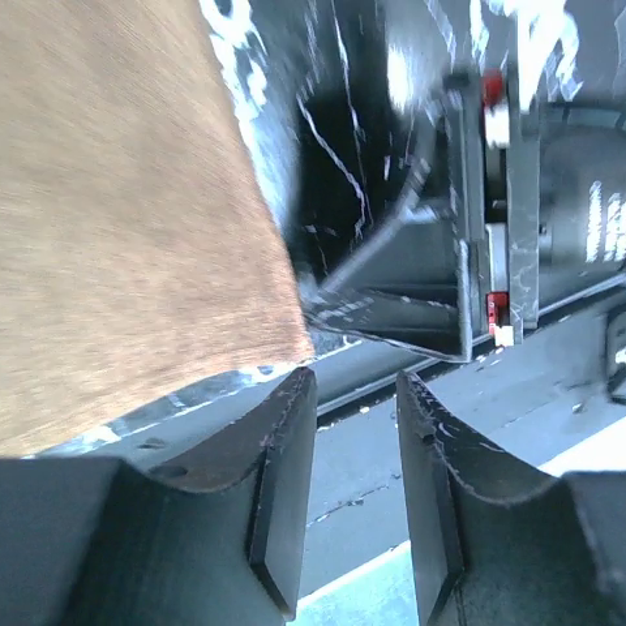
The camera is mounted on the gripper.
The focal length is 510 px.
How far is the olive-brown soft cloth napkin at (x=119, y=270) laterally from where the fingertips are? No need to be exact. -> left 11 cm
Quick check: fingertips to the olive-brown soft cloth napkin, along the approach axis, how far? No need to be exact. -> about 8 cm
